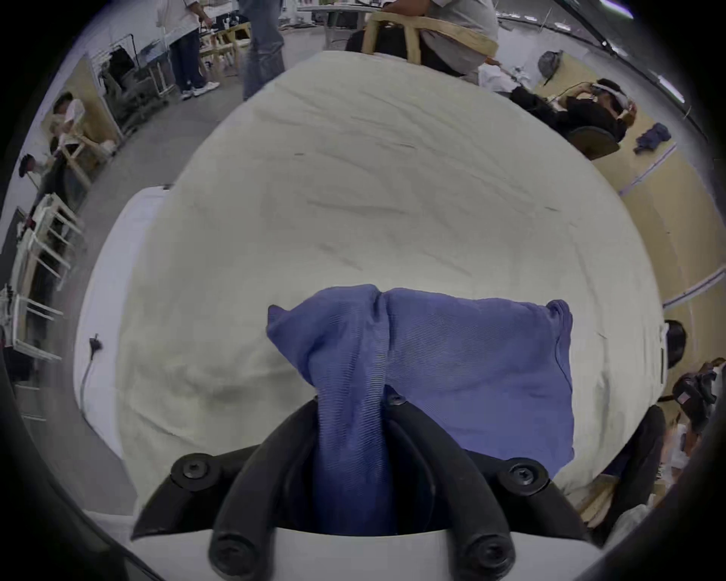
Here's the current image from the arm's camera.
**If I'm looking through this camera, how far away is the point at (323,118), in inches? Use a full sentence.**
In this image, the depth of the point at (323,118) is roughly 9.5 in.

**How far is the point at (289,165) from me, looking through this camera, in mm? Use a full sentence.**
The point at (289,165) has a depth from the camera of 202 mm.

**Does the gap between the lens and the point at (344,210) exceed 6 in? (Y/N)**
Y

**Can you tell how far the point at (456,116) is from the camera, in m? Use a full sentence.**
The point at (456,116) lies at roughly 0.304 m from the camera.

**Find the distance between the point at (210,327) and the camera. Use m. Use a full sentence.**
The point at (210,327) has a depth from the camera of 0.142 m.

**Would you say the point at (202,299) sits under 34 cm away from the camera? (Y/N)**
Y

